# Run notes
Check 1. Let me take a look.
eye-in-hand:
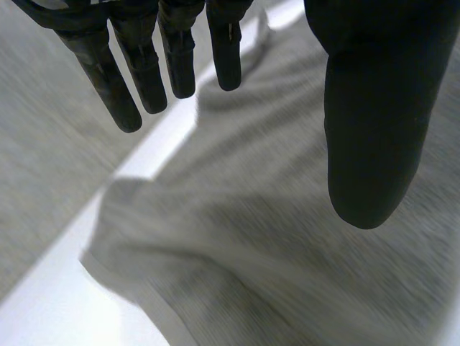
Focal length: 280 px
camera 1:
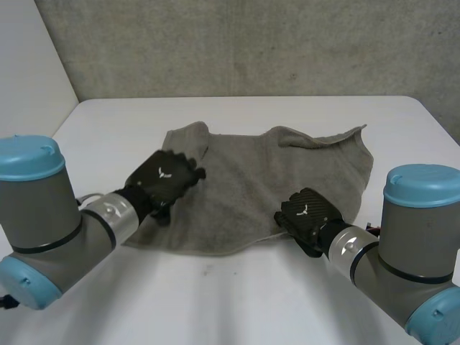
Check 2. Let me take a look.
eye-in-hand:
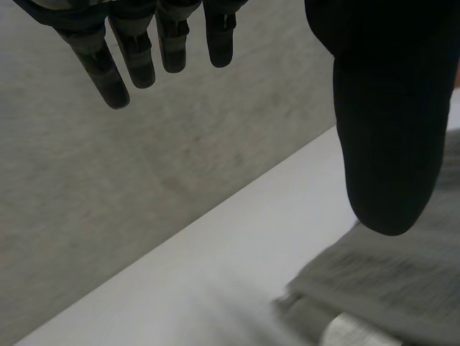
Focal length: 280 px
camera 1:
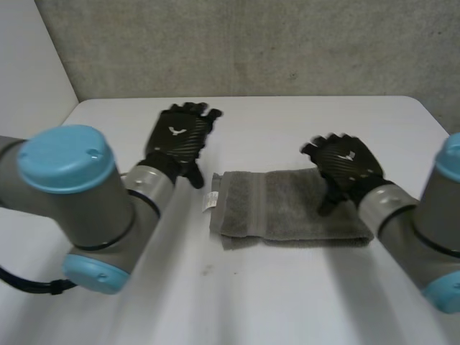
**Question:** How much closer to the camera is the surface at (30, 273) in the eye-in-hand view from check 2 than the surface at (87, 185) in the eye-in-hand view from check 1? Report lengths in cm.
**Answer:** 8.2 cm.

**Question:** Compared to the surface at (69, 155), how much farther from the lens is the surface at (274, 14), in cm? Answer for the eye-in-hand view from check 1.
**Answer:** About 19.3 cm.

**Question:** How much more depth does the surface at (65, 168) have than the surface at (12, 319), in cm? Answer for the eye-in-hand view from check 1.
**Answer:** About 15.0 cm.

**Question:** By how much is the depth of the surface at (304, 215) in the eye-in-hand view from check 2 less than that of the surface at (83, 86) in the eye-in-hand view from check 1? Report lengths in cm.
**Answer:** 17.1 cm.

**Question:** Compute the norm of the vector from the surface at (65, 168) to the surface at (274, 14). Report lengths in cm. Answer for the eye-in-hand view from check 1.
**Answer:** About 66.7 cm.

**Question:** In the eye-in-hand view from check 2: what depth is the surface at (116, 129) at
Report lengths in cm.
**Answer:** About 59.8 cm.

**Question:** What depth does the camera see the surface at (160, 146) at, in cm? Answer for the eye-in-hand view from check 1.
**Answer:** About 57.4 cm.

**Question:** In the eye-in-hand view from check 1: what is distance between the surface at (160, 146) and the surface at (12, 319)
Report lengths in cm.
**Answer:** About 37.1 cm.

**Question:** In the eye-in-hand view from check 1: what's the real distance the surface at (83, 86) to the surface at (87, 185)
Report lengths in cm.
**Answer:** About 21.6 cm.

